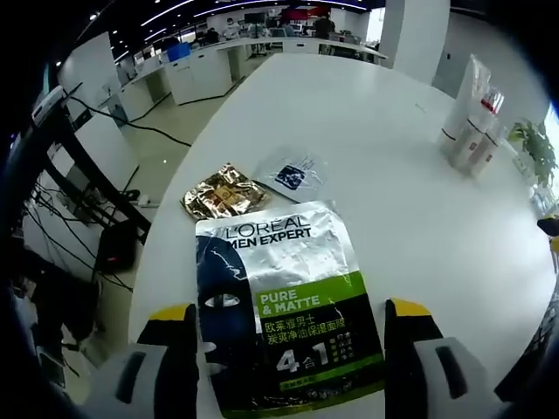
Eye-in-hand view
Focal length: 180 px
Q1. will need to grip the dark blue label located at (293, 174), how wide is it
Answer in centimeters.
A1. 2.4

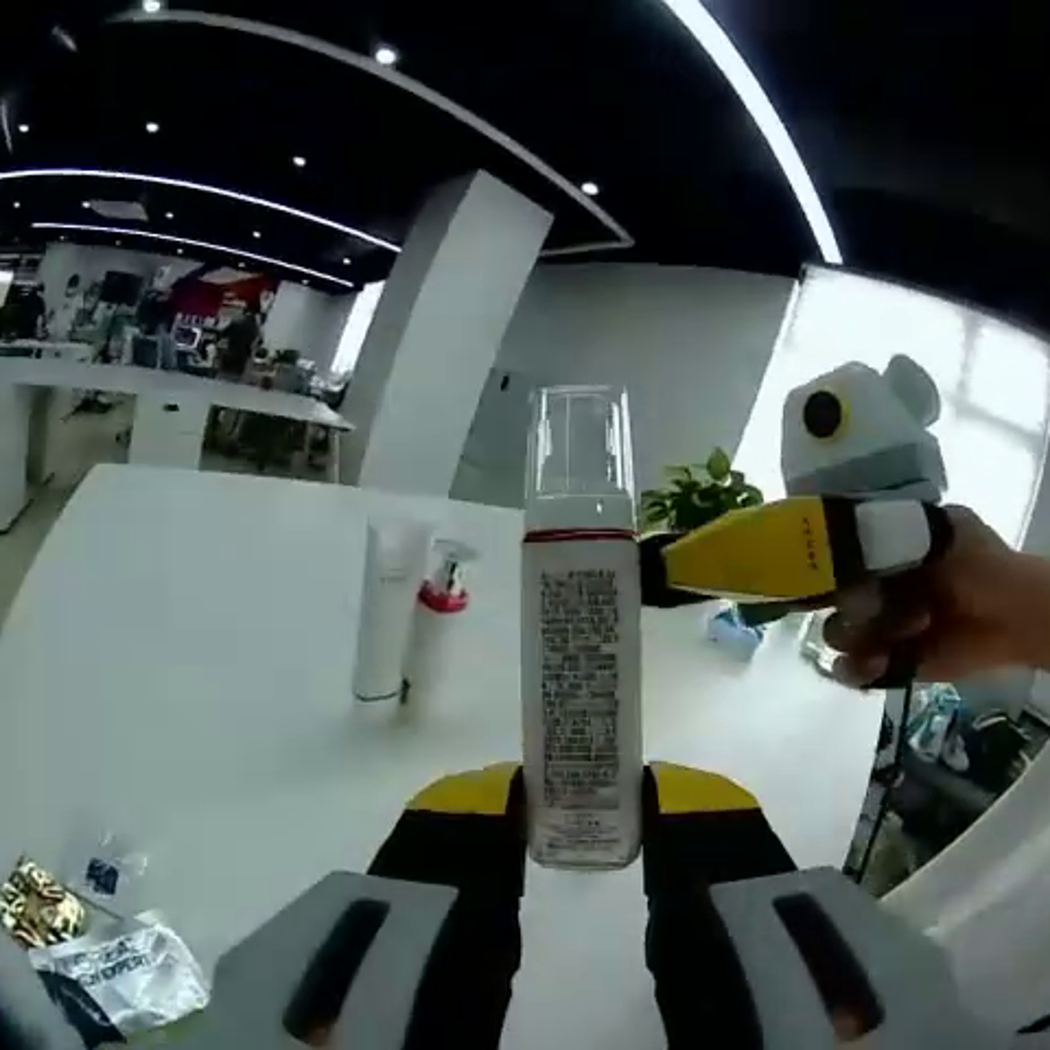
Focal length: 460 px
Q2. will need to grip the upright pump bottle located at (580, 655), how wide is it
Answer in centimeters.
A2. 2.6

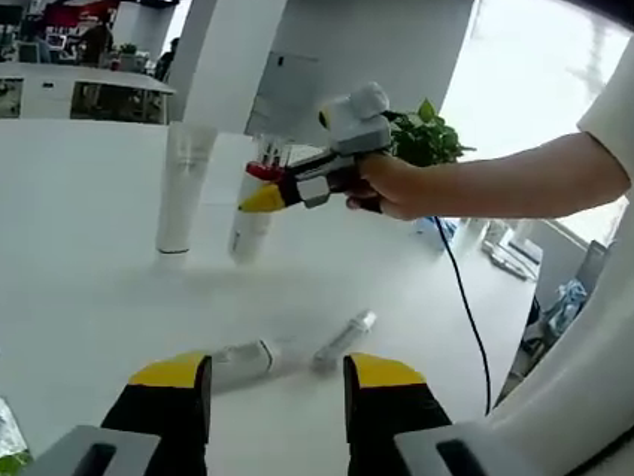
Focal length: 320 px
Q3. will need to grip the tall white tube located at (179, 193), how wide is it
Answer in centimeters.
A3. 4.5

